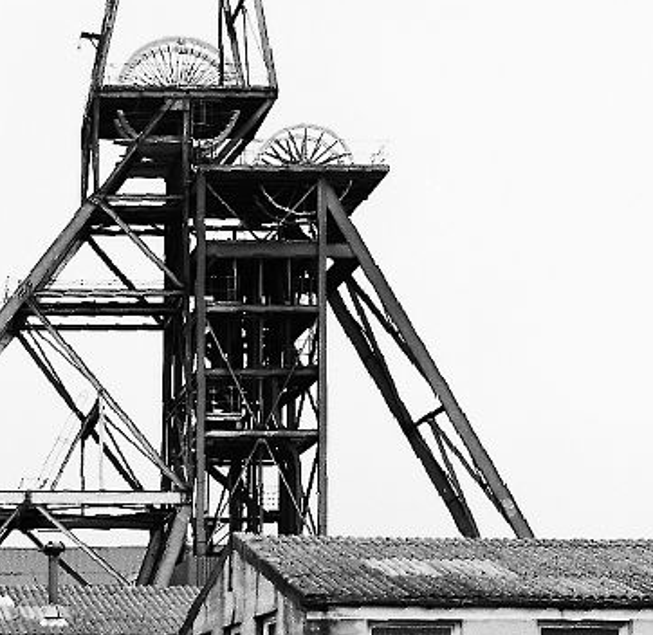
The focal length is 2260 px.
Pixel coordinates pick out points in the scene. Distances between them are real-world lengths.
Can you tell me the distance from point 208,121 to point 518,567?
35.7m

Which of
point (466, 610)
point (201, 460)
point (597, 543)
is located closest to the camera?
point (466, 610)

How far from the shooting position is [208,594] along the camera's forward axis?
3784 cm

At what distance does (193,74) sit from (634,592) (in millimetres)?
37984

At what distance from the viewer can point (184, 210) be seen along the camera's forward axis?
211 ft

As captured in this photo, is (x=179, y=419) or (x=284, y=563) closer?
(x=284, y=563)

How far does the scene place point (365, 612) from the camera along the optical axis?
2973cm

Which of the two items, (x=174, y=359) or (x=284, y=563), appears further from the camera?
(x=174, y=359)

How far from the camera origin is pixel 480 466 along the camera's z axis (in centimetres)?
6340

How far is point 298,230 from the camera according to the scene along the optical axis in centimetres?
6504

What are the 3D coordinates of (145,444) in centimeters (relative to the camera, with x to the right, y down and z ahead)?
(-511, 358, 6350)

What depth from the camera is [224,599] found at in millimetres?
36232

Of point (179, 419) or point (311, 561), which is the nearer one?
point (311, 561)

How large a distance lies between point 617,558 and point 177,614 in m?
11.0

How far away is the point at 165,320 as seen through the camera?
6741 centimetres

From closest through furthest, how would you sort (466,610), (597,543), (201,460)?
(466,610), (597,543), (201,460)

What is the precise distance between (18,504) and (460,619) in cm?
3383

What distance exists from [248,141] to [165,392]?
8.05 m

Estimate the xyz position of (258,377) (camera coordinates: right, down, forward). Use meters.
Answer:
(-1.89, 1.69, 63.29)

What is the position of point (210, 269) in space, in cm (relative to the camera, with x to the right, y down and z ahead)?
(-331, -136, 6429)

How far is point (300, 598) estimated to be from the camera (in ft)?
97.7

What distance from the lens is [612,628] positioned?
30566 mm

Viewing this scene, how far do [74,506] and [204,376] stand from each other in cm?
522
